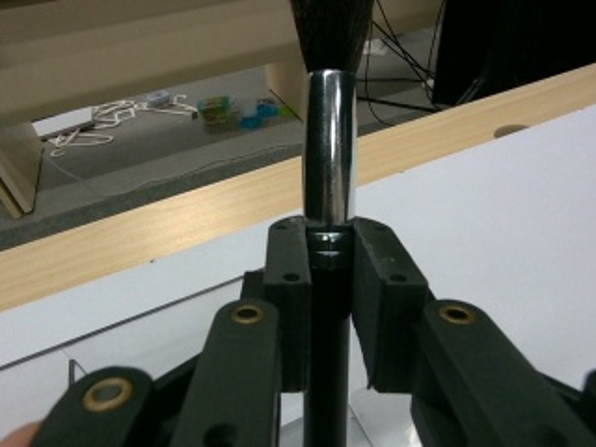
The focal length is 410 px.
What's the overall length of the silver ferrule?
close to 3.7 cm
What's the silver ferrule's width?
1.1 cm or so.
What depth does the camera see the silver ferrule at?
It's about 9.2 cm away.
